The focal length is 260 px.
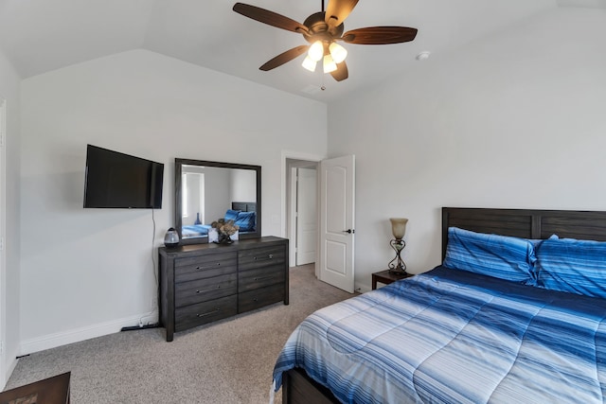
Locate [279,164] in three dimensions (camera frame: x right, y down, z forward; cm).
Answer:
(-35, -57, 394)

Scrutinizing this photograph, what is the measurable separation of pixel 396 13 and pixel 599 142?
1946 millimetres

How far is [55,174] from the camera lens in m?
2.42

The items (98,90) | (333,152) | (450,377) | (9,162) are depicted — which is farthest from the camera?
(333,152)

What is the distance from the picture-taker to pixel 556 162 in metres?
2.27

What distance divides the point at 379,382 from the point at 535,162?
2.46 metres

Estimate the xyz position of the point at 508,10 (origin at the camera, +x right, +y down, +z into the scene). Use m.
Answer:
(1.82, -1.69, 2.31)

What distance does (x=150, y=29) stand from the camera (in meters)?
2.51

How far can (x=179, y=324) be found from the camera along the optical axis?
2.59 meters

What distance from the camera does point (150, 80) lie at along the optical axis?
2.90 metres

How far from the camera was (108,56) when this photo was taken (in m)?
2.67

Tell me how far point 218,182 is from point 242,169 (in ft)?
1.22

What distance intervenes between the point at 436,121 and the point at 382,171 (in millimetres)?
907

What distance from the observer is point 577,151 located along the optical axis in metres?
2.18

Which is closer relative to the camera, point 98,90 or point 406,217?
point 98,90

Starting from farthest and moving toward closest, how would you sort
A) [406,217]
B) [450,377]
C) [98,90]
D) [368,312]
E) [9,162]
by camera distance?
1. [406,217]
2. [98,90]
3. [9,162]
4. [368,312]
5. [450,377]

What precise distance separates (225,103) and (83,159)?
1680 millimetres

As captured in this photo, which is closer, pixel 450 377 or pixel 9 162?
pixel 450 377

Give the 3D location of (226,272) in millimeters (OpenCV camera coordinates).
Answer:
(-844, 786, 2893)

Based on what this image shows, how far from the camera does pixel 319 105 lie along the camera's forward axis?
14.5ft

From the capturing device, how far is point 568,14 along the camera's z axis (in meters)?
2.22

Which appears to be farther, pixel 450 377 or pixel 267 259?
pixel 267 259

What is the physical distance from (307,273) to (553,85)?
405cm
